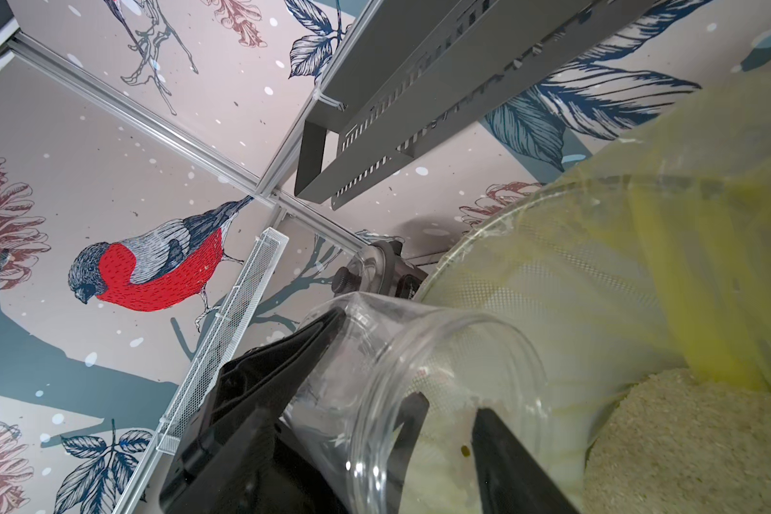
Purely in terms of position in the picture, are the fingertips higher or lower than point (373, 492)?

In the picture, the fingertips appear higher than point (373, 492).

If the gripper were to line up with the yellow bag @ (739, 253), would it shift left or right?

Right, as far as I can tell.

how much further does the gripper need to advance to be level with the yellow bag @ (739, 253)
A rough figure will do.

Roughly 6 centimetres ahead of the tips.

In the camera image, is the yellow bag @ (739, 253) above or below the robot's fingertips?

In the camera image, the yellow bag @ (739, 253) is above the robot's fingertips.

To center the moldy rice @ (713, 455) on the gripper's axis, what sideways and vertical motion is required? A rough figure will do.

27 centimetres right and 17 centimetres down, roughly.

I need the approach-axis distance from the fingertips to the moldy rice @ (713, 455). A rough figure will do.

10 centimetres.

